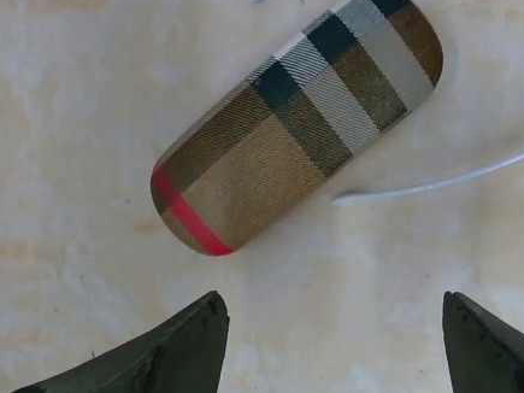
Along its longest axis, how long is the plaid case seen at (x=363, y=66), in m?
0.155
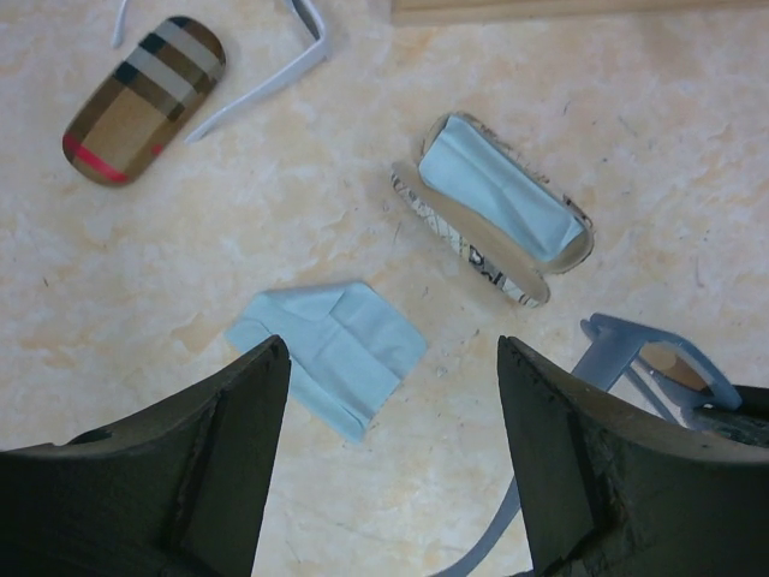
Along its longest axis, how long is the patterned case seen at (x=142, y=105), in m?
0.158
